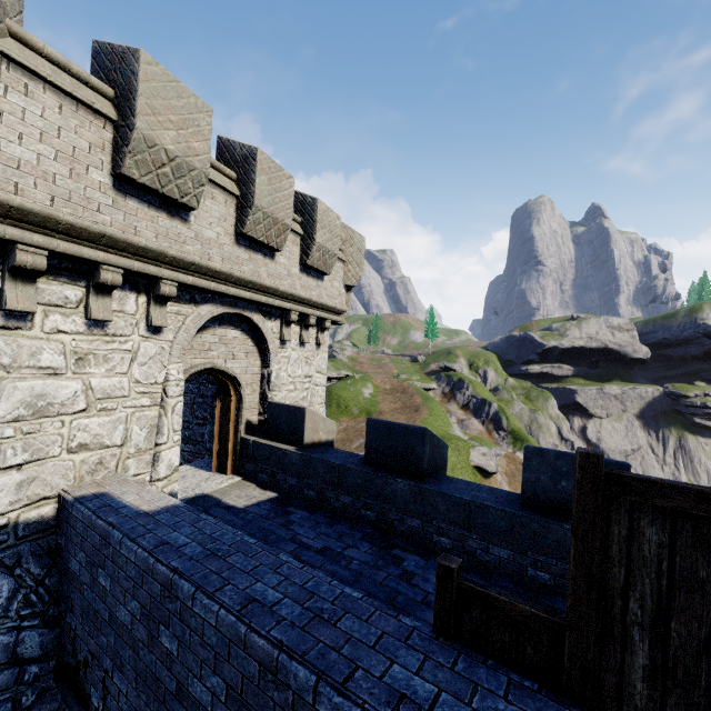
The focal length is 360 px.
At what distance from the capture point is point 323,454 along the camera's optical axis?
7914 mm

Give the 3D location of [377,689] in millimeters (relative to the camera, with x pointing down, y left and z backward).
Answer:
(2287, -148, -2436)

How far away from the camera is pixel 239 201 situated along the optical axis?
299 inches

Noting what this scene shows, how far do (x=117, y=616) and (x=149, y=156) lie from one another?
6.21 meters

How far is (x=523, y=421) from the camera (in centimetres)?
5797

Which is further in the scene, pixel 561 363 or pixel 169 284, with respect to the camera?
pixel 561 363

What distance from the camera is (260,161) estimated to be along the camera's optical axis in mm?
7508

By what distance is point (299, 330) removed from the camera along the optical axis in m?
11.0

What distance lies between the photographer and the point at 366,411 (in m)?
46.8

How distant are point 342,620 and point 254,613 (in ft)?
2.49

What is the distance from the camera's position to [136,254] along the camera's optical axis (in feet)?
19.1

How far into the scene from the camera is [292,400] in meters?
10.9

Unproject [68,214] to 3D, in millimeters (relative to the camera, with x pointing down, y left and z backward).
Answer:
(-1910, 3903, -4832)

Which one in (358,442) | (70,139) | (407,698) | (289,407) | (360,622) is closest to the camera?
(407,698)

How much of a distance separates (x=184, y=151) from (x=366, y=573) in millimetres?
7309

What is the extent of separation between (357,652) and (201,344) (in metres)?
6.92

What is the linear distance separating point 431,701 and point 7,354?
240 inches

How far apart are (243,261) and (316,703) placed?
745 cm

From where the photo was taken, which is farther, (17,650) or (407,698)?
(17,650)

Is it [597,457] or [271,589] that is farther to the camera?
[271,589]

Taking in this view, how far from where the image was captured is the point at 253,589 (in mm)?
3377

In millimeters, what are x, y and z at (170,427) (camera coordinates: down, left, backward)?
(1372, 3541, -6805)

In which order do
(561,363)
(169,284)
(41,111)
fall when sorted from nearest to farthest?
(41,111) < (169,284) < (561,363)
